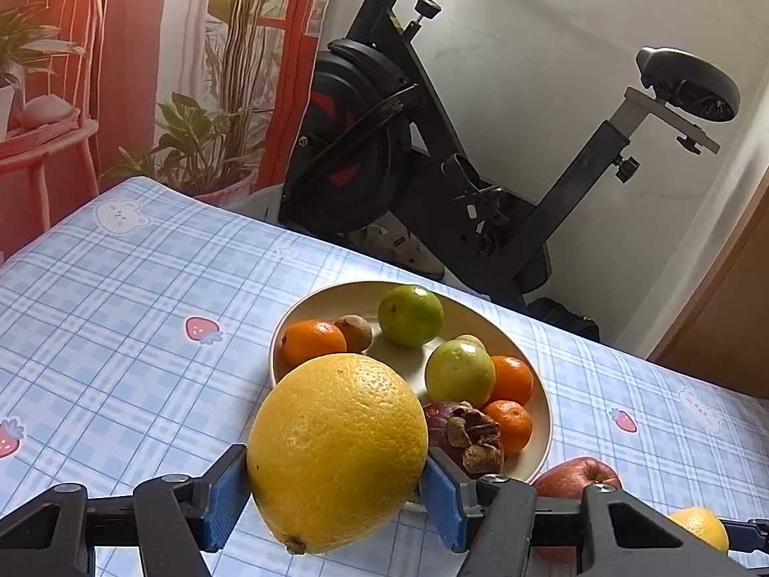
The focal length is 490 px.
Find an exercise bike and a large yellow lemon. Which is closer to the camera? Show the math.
Exercise bike: pixel (408, 144), depth ≈ 104.1 cm
Large yellow lemon: pixel (338, 445), depth ≈ 11.7 cm
Depths: 11.7 < 104.1
Closer to the camera: large yellow lemon
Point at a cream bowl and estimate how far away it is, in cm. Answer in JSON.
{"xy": [317, 301], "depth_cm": 34.8}
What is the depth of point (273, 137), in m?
1.028
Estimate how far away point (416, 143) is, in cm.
107.0
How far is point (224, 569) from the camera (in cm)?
22.0
